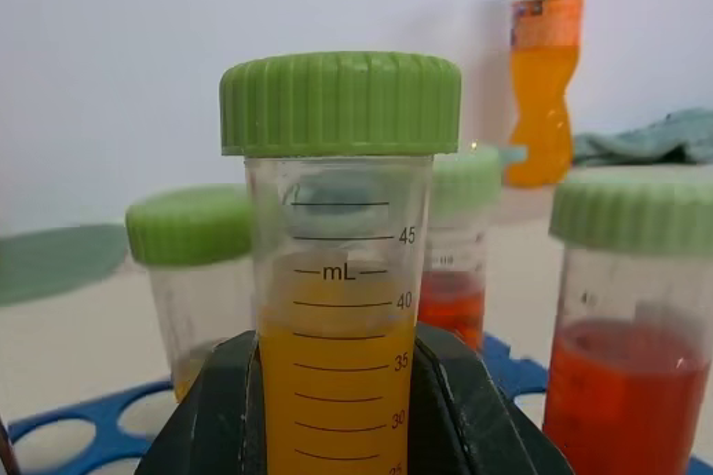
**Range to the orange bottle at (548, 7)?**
The orange bottle at (548, 7) sits about 48.8 cm away.

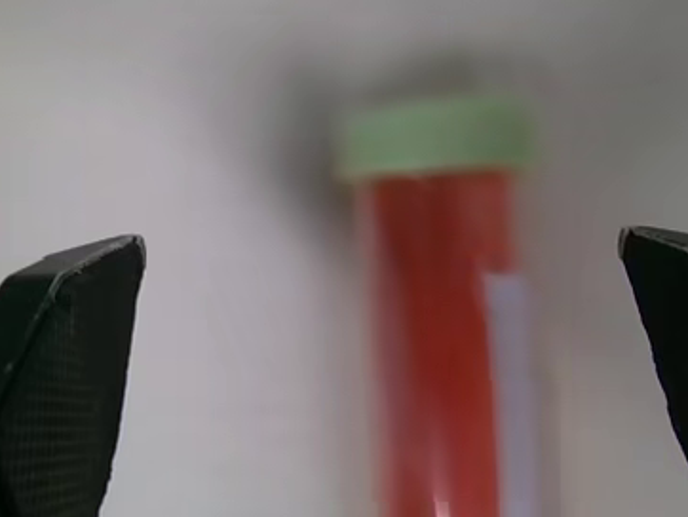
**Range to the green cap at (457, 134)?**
The green cap at (457, 134) sits about 12.4 cm away.

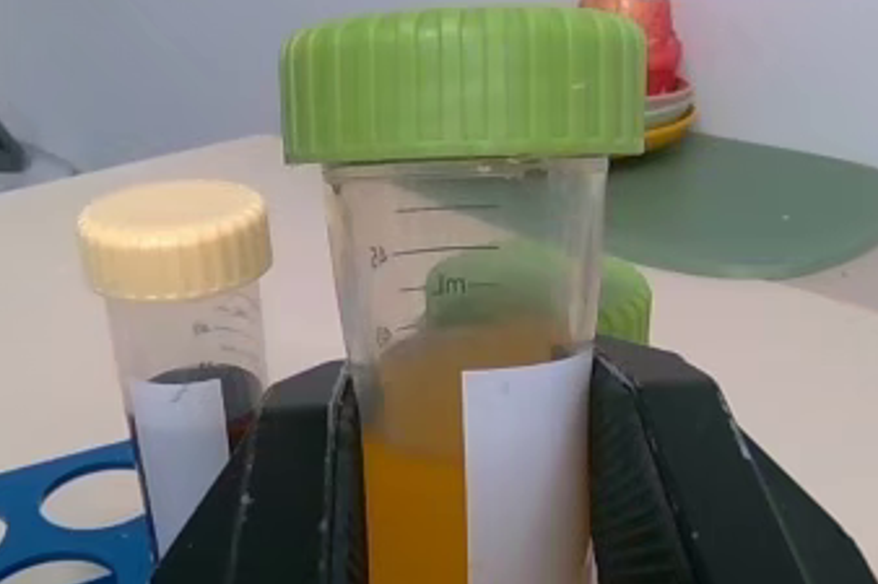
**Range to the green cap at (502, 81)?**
The green cap at (502, 81) sits about 7.6 cm away.

